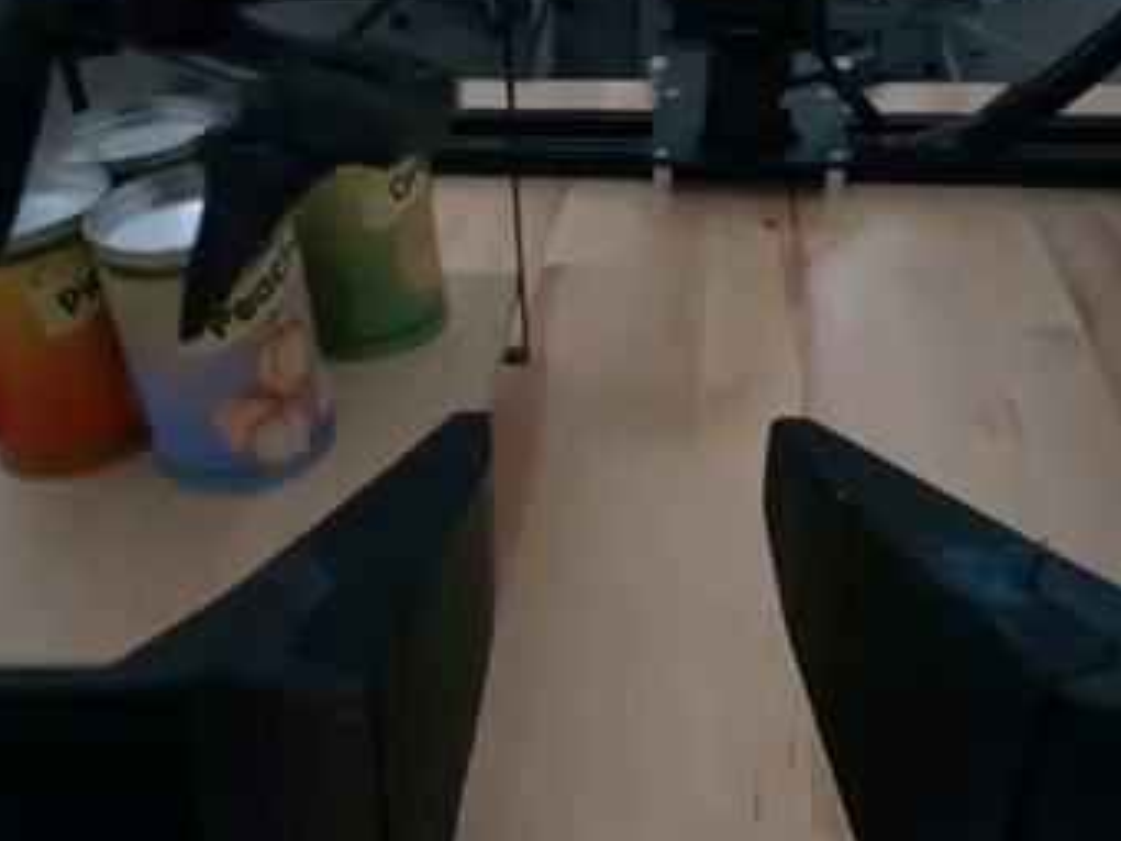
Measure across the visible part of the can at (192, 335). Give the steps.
Physical size ≈ 6.1 cm
Edge pixels: (127, 356), (307, 300)
Apparent size = √((307 − 127)² + (356 − 300)²) = 189 px
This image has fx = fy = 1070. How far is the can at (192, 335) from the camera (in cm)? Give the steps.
Depth = focal length × physical size ÷ apparent size = 1070 × 6.1 ÷ 189 = 34.5 cm
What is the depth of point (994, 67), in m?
2.839
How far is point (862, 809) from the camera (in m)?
0.084
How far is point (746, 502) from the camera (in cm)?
42.0
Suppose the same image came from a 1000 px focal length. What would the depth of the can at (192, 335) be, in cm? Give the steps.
Depth = focal length × physical size ÷ apparent size = 1000 × 6.1 ÷ 189 = 32.3 cm
